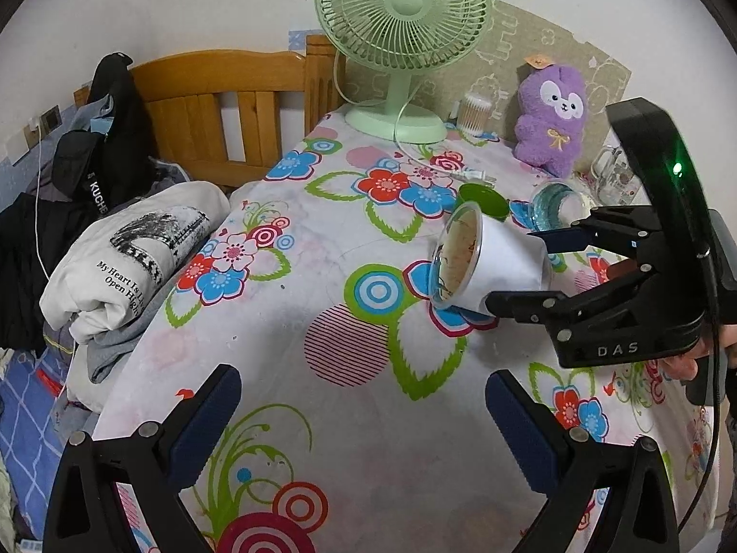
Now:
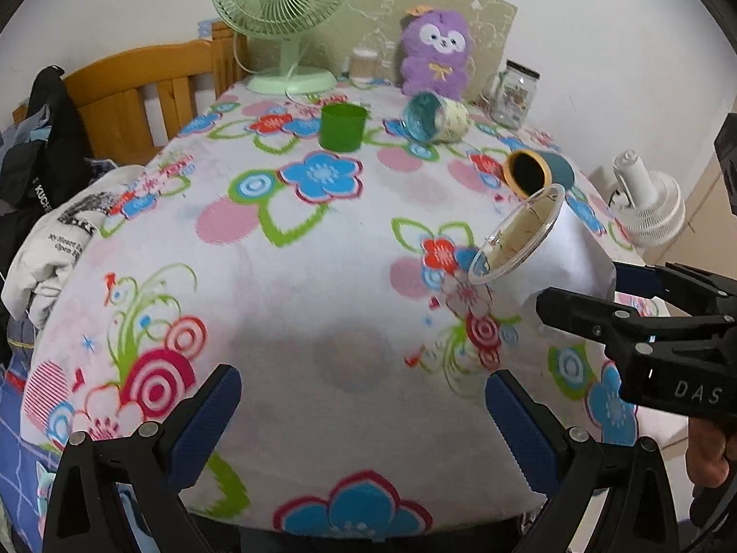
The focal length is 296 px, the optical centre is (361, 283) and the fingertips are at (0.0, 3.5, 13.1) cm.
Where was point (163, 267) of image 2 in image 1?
[263, 405]
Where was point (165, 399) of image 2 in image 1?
out of view
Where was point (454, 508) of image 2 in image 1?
out of view
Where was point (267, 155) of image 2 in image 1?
[387, 239]
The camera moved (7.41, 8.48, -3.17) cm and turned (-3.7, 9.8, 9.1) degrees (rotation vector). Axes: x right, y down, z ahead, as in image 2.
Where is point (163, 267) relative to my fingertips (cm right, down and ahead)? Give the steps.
In image 1: (263, 405)
Lens distortion: too large to triangulate
Depth ~ 18.6 cm
Right of the camera ~ -14.9 cm
Down from the camera ~ -1.2 cm
Offset = (right, down, depth) - fingertips = (-14.9, -1.2, 18.6) - (0.0, 3.5, 13.1) = (-14.9, -4.7, 5.5) cm
Is that point where the fingertips would close? no
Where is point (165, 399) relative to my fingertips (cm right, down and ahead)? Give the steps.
In image 1: out of view, so can't triangulate
Depth ~ 13.3 cm
Right of the camera ~ -11.3 cm
Down from the camera ~ 6.7 cm
Offset = (right, down, depth) - fingertips = (-11.3, 6.7, 13.3) - (0.0, 3.5, 13.1) = (-11.3, 3.2, 0.2) cm
Is that point where the fingertips would close? no
